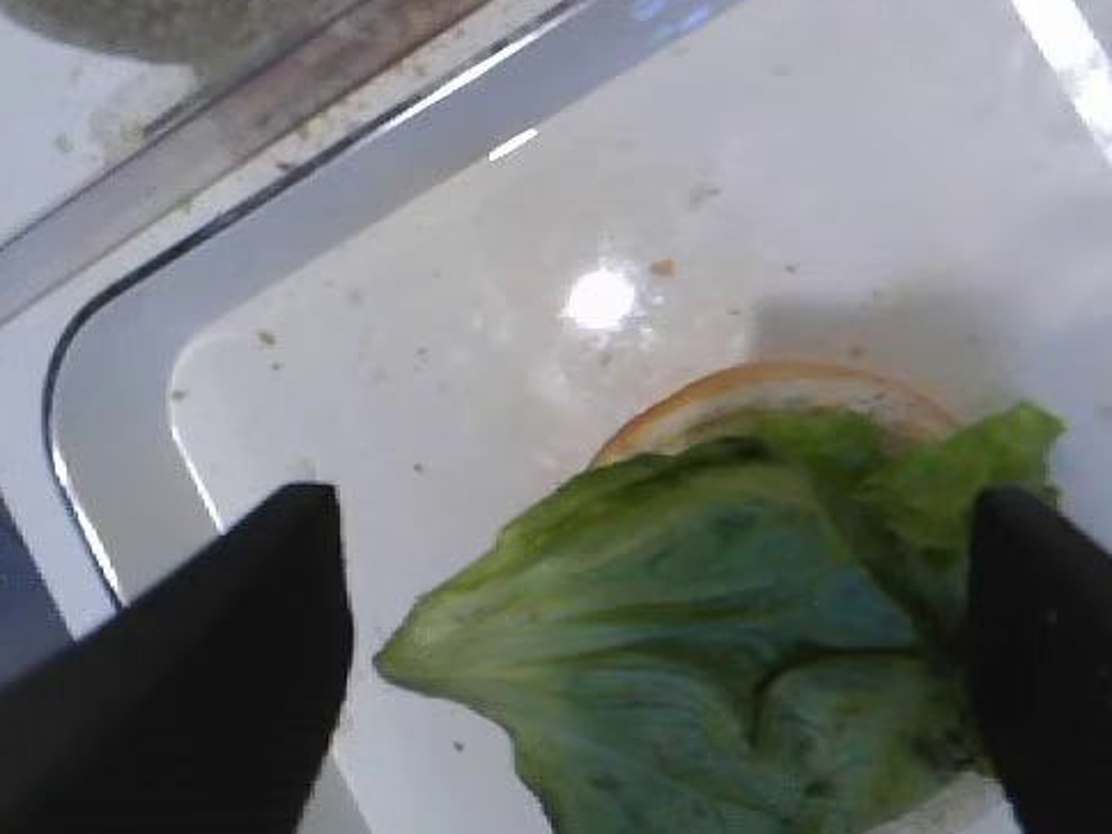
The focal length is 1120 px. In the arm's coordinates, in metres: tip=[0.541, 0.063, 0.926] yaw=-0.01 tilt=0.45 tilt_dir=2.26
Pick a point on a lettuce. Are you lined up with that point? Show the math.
Lettuce: pixel (706, 639)
Spot straight below the gripper: (759, 464)
Error right in the picture ≈ -0.006 m
Error up in the picture ≈ -0.025 m
Picture right, in the arm's axes = (cos(yaw), sin(yaw)) = (cos(-0.01), sin(-0.01)) = (1.000, -0.010)
Picture up, in the arm's axes = (-sin(yaw), cos(yaw)) = (0.010, 1.000)
Move = error right × picture right + error up × picture up = -0.006 × (1.000, -0.010) + (-0.025) × (0.010, 1.000) = (-0.006, -0.025) m
Goal = tip + move = (0.541, 0.063) + (-0.006, -0.025) = (0.535, 0.038) m
Distance to move = √((-0.006)² + (-0.025)²) = 0.026 m
Lined up (within 0.02 m)? 0.026 ≥ 0.02, so no
